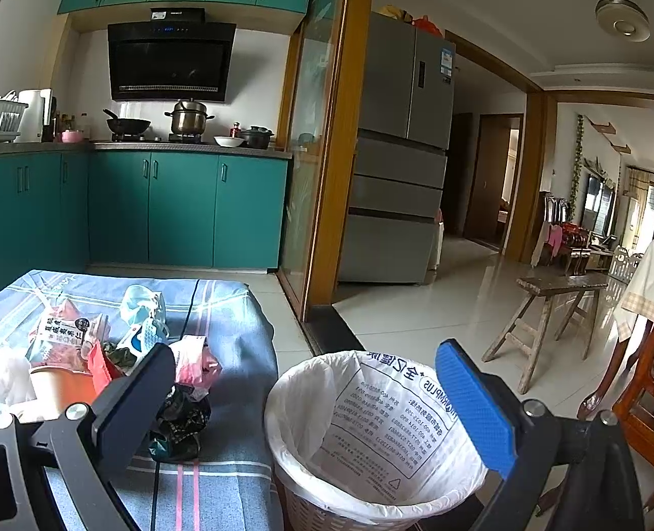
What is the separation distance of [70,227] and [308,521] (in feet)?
5.748

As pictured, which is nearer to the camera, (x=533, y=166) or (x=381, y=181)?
(x=381, y=181)

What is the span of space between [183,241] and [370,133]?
1.319m

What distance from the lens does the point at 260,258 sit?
197.9 centimetres

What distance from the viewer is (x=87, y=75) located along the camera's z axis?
1488 millimetres

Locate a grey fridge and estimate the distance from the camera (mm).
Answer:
(403, 150), 1842 mm

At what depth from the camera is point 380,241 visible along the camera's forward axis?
2.011 metres

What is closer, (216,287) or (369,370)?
(369,370)

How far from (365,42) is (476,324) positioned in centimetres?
168.9

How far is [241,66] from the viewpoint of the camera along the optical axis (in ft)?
6.375

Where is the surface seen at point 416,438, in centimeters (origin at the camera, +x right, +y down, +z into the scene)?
(14.3, 27.1, 42.3)

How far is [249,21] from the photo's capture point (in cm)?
170.4

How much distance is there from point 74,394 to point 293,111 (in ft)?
6.820

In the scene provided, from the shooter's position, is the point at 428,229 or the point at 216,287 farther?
the point at 428,229

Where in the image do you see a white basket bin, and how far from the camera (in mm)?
(363, 434), 464 mm

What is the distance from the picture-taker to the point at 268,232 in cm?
193.6

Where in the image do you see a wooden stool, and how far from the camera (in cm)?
(562, 285), 108.9 cm

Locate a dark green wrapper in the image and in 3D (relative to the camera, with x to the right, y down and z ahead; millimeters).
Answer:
(180, 421), at (-123, 135, 222)

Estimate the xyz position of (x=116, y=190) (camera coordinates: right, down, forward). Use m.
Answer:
(-1.248, -0.444, 1.518)

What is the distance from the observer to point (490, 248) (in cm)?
414.0

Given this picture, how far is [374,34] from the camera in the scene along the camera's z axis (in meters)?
1.521
